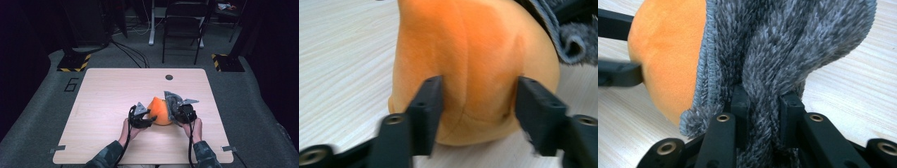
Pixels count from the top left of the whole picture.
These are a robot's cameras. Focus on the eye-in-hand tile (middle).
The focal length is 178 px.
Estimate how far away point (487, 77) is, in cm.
9.8
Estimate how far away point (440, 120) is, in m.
0.11
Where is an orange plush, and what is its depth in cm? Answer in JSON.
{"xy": [471, 57], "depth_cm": 11.3}
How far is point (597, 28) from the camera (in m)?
0.13
